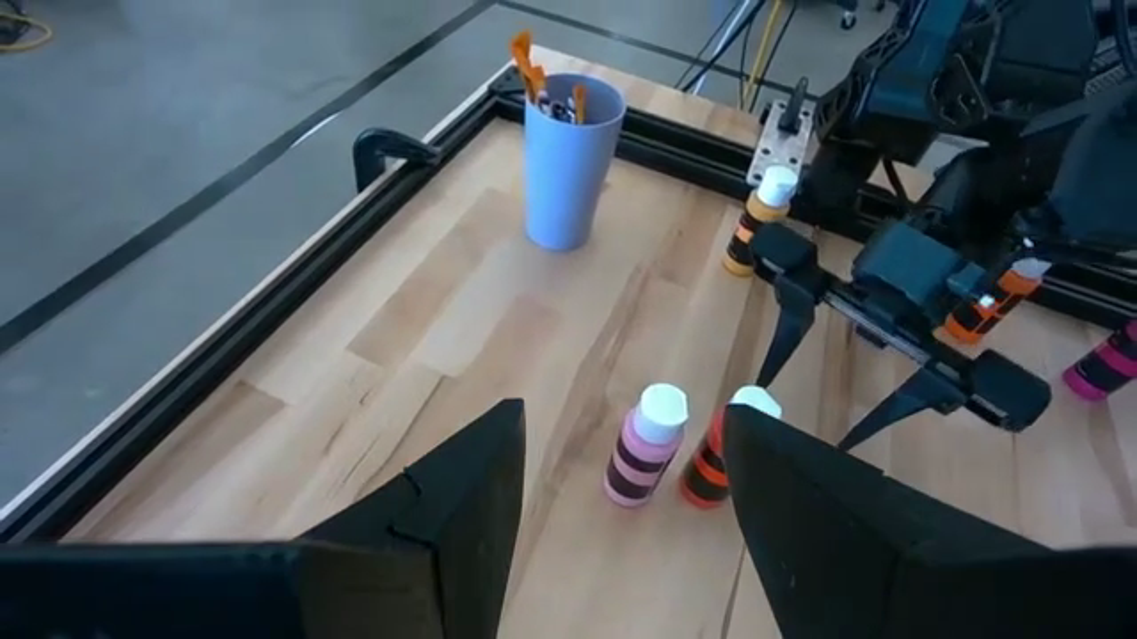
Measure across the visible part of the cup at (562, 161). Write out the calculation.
Actual size ≈ 6.5 cm
Endpoints: (525, 152), (606, 172)
Size in the image = √((606 - 525)² + (172 - 152)²) = 83 px
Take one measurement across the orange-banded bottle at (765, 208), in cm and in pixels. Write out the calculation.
Actual size ≈ 10.0 cm
Endpoints: (730, 270), (788, 169)
Size in the image = √((788 - 730)² + (270 - 169)²) = 116 px
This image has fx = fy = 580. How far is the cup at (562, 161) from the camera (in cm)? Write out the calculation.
Depth = focal length · actual size / size in the image = 580 · 6.5 / 83 = 45.4 cm
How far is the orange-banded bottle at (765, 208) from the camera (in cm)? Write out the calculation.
Depth = focal length · actual size / size in the image = 580 · 10.0 / 116 = 50.0 cm
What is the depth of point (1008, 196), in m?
0.313
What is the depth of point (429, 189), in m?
0.541
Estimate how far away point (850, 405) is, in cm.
44.1
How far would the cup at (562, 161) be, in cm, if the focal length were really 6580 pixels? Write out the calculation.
Depth = focal length · actual size / size in the image = 6580 · 6.5 / 83 = 515.3 cm
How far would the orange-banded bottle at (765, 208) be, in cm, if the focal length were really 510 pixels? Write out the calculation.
Depth = focal length · actual size / size in the image = 510 · 10.0 / 116 = 44.0 cm
